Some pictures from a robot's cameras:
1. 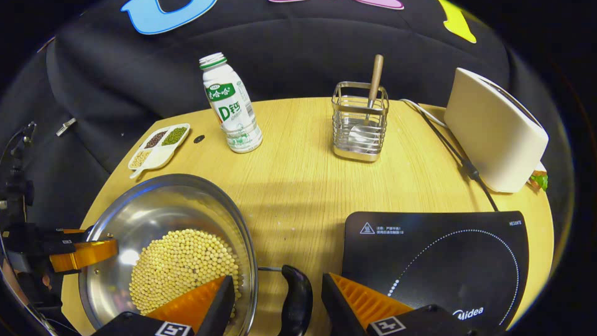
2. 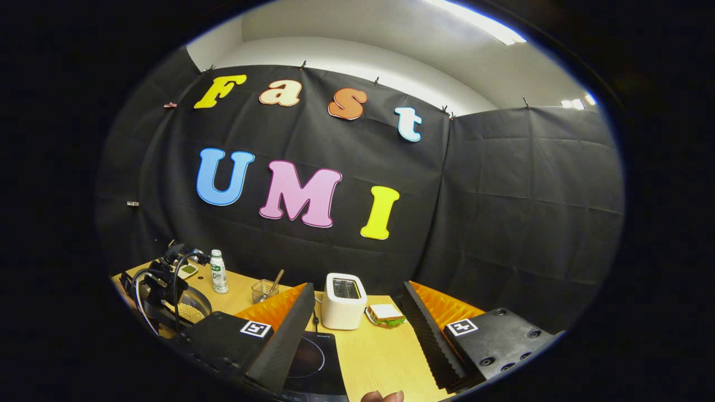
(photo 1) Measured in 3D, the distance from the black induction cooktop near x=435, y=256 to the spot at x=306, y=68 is 57 centimetres.
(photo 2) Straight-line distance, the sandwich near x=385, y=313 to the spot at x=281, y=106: 121 centimetres.
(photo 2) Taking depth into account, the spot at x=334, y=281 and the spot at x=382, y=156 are 75 centimetres apart.
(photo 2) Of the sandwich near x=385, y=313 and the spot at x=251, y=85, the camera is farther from the spot at x=251, y=85.
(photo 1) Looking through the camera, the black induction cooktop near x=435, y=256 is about 14 centimetres away.
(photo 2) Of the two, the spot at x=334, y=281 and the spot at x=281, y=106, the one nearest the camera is the spot at x=334, y=281.
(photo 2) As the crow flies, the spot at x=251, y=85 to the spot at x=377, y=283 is 158 centimetres.
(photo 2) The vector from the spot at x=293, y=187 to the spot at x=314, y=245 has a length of 35 centimetres.
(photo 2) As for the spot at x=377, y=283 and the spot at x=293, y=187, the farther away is the spot at x=377, y=283.
